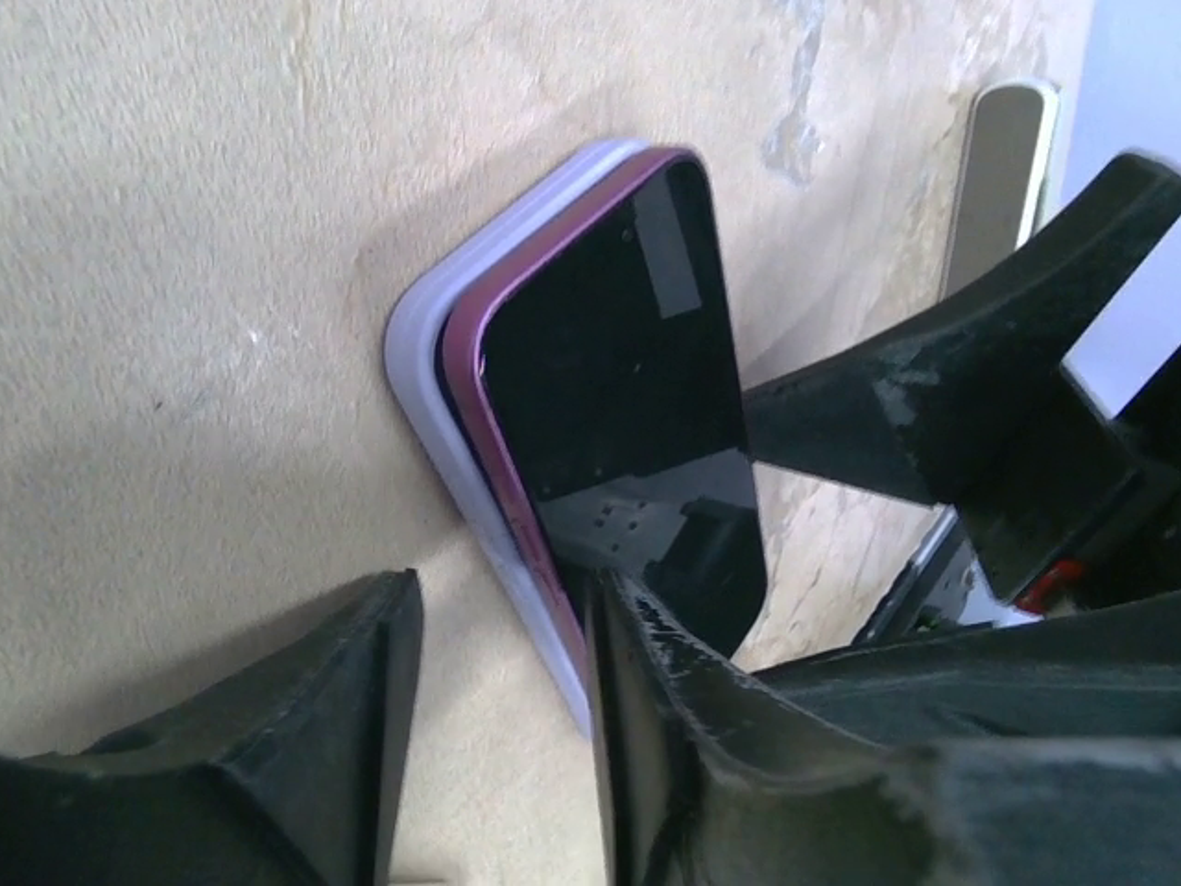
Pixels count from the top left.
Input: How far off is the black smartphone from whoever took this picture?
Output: Around 14.9 centimetres
